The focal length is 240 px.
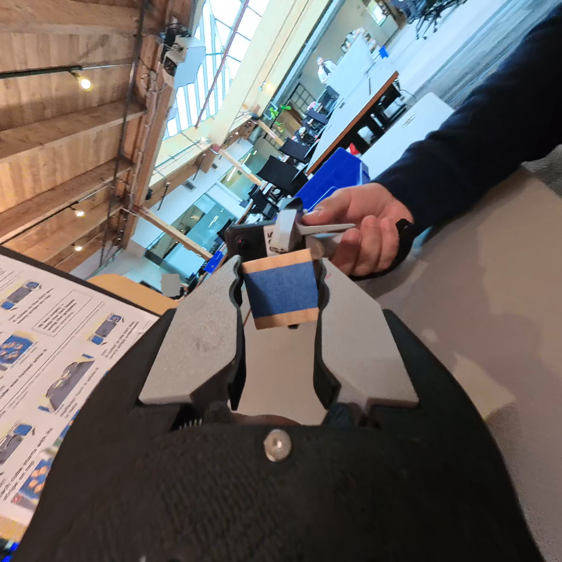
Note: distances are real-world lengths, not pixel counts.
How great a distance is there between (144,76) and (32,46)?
5.739ft

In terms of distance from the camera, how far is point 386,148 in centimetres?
57.3

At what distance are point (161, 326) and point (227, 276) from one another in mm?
37

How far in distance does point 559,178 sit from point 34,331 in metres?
1.760

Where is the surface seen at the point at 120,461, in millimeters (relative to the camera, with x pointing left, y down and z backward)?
(34, 39, -51)

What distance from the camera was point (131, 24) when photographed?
283.6 centimetres

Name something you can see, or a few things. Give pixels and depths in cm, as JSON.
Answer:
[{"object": "grey table", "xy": [474, 304], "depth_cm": 19.1}, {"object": "striped cube", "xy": [281, 293], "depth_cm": 12.5}]

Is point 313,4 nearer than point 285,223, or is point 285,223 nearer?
point 285,223

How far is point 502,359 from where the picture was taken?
0.156 m

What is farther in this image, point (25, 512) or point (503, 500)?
point (25, 512)

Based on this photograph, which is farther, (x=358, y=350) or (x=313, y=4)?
(x=313, y=4)

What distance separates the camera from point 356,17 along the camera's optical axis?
16.223 ft

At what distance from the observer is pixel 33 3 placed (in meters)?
2.076

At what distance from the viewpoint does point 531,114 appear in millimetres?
212

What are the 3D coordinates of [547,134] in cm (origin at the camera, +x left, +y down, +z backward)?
(-24.7, -13.5, -21.8)

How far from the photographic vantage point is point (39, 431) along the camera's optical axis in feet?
1.036

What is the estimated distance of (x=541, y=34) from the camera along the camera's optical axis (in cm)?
20.9

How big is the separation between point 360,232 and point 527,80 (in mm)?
197
